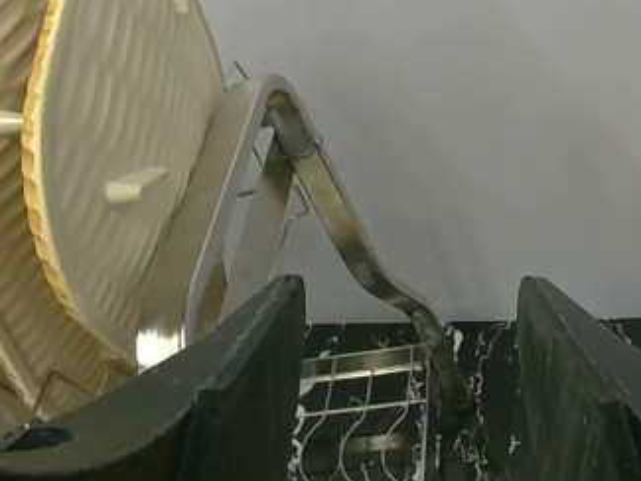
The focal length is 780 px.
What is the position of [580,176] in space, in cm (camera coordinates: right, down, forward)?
(20.3, -5.0, 58.2)

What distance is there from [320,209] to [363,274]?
0.064m

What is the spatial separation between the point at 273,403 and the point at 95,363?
221 mm

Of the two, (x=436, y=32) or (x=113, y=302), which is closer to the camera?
(x=113, y=302)

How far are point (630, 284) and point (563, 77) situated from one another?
0.756 feet

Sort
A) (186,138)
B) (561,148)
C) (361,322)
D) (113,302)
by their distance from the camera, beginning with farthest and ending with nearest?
(361,322) > (561,148) > (186,138) > (113,302)

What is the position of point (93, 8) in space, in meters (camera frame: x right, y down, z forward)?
(-0.078, -0.081, 0.276)

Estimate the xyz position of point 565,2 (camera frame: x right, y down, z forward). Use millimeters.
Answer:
(158, -154, 479)

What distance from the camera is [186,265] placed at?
291 millimetres

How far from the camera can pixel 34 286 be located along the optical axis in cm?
29.1

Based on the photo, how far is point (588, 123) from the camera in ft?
1.781

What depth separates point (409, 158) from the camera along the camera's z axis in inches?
24.39

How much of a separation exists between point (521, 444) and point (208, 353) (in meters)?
0.589

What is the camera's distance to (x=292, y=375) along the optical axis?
0.141 meters

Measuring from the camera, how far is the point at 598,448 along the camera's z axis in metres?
0.083

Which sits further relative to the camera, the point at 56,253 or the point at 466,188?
the point at 466,188

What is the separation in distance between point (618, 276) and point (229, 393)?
0.622 metres

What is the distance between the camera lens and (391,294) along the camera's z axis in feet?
1.755

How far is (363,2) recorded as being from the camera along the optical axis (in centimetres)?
52.4

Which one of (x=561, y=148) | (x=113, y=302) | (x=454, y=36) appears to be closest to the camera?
(x=113, y=302)

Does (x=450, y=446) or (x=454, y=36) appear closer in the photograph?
(x=454, y=36)

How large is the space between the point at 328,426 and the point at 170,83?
0.483 meters

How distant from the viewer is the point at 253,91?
0.373m
